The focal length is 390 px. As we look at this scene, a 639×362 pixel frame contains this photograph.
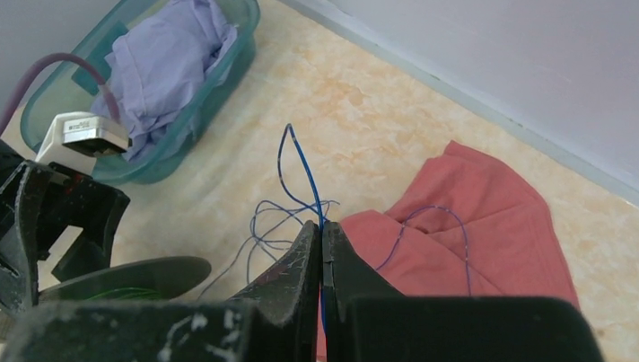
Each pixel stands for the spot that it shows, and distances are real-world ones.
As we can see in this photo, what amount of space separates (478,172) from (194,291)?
395 mm

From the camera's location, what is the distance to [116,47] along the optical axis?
58.1 cm

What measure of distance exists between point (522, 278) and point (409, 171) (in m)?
0.189

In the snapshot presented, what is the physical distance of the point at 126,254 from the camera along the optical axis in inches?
21.26

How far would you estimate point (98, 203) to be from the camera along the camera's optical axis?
404 millimetres

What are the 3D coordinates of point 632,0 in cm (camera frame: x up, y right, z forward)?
(16.4, 28.4, 33.5)

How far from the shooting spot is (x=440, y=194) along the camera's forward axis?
47.9 cm

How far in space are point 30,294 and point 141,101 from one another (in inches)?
12.29

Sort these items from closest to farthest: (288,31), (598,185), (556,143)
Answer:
1. (598,185)
2. (556,143)
3. (288,31)

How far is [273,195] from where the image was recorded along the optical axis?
1.777 feet

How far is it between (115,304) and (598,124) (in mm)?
558

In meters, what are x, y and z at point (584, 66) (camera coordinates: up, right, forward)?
(0.128, 0.295, 0.413)

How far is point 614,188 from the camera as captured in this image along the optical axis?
47.6 cm

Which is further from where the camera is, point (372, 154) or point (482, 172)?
point (372, 154)

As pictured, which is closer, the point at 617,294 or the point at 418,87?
the point at 617,294

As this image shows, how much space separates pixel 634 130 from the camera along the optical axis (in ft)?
1.399

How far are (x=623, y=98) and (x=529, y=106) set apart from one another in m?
0.118

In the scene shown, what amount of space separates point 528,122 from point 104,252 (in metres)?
0.546

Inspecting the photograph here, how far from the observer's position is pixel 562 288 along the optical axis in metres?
0.427

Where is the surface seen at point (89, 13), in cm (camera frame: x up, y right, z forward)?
(31.3, -43.1, 73.3)

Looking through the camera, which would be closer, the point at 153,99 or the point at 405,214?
the point at 405,214

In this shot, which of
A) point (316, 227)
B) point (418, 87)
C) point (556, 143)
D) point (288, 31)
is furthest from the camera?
point (288, 31)

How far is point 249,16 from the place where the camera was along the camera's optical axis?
1.945 feet
